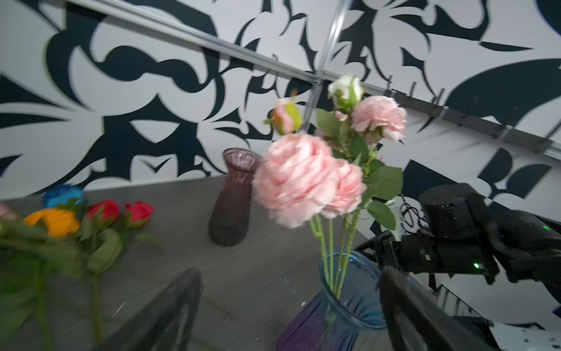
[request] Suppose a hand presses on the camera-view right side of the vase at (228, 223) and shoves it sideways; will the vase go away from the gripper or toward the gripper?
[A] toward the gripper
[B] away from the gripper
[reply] B
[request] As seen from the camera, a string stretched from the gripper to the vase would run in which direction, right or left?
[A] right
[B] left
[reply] B
